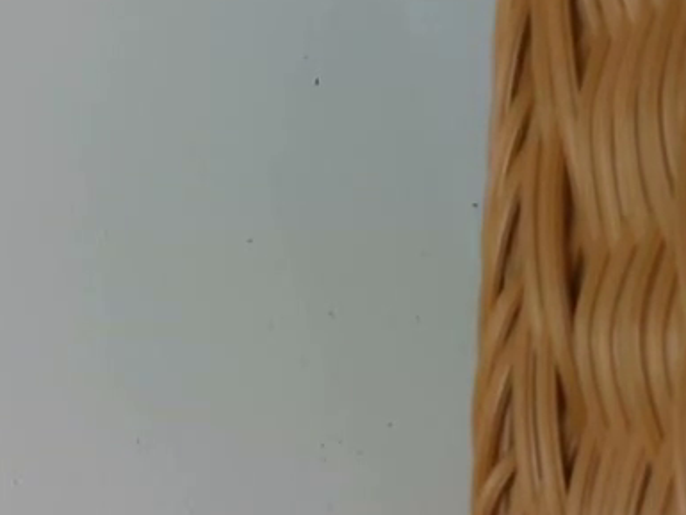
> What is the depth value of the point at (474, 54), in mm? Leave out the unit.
296
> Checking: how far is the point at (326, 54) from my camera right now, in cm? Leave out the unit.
28.2
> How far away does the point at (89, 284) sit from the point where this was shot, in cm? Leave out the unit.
24.8
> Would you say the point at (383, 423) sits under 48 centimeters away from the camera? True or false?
true
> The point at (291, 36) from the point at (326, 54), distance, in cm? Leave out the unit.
1.0
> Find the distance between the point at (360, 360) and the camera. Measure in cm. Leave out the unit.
26.4
